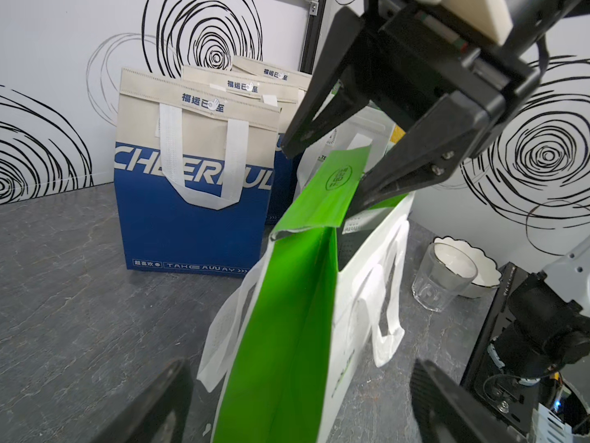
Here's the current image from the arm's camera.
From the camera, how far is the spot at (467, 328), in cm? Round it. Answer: approx. 48 centimeters
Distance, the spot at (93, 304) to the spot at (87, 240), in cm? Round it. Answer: approx. 14 centimeters
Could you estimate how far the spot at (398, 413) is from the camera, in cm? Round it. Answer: approx. 35 centimeters
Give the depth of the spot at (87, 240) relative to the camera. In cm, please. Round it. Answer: approx. 47 centimeters
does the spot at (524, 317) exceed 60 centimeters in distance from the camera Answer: no
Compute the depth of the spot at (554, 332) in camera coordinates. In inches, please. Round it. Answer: approx. 13 inches
